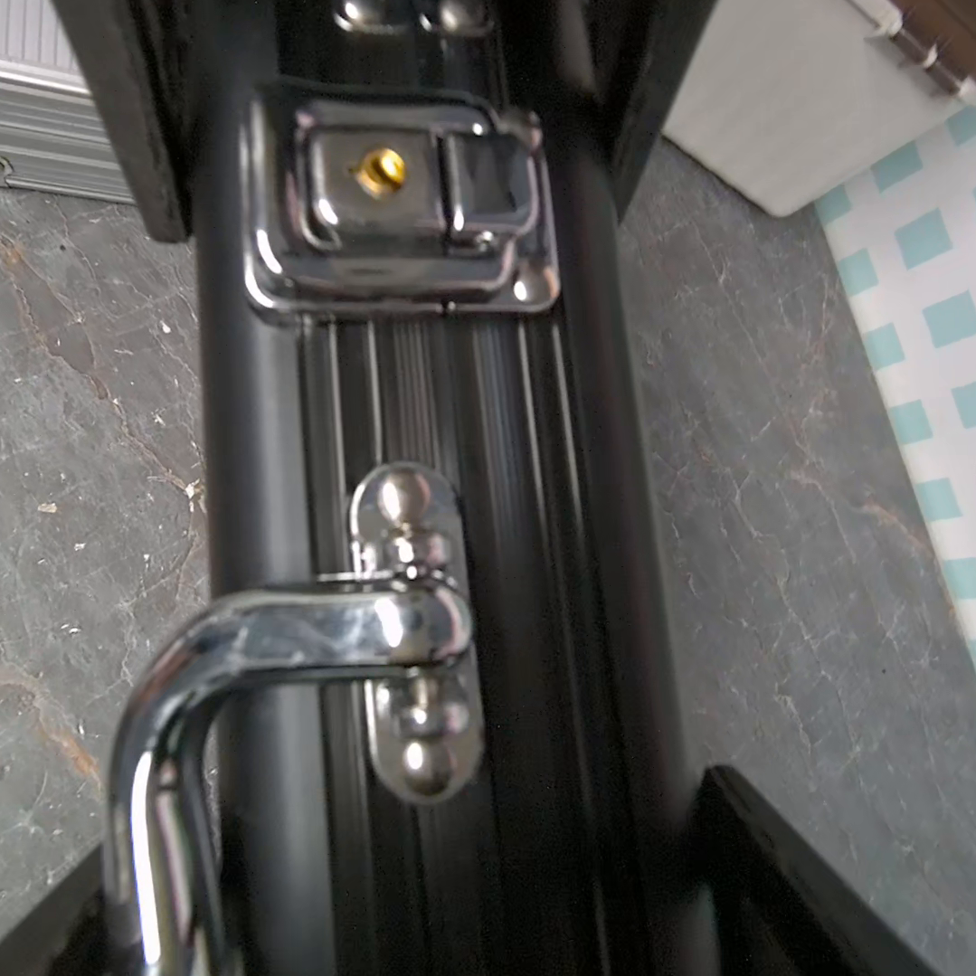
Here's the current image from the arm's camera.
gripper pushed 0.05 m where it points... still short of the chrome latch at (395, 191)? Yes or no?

No.

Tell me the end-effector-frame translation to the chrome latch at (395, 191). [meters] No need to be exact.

0.01 m to the left / 0.08 m up / 0.02 m forward.

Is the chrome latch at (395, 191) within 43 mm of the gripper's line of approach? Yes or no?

No.

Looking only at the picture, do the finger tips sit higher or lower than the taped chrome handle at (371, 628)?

Lower.

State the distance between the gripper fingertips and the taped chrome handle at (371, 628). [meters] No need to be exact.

0.05 m.

